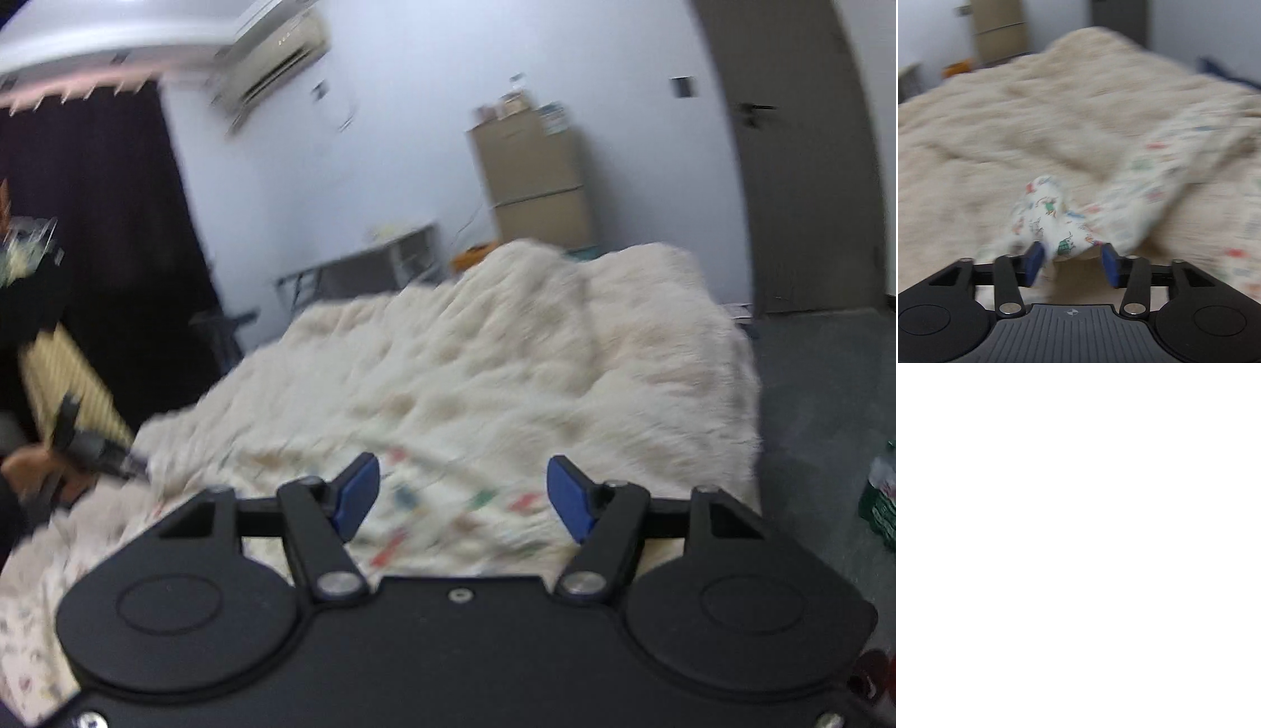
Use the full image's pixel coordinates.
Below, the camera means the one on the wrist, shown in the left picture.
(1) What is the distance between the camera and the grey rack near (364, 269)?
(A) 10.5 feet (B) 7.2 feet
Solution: (B) 7.2 feet
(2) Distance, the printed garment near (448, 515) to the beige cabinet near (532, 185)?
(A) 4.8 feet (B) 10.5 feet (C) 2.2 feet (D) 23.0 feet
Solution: (A) 4.8 feet
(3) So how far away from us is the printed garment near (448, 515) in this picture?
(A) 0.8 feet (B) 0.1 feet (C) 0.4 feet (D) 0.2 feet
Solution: (A) 0.8 feet
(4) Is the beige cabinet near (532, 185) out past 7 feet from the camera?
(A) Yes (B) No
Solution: (B) No
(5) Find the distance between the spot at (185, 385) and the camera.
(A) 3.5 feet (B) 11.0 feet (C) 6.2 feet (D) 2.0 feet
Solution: (C) 6.2 feet
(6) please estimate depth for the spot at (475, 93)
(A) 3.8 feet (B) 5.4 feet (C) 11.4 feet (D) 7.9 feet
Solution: (B) 5.4 feet
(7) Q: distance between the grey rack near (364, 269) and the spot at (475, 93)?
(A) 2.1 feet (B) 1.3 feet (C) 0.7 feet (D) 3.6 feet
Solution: (D) 3.6 feet
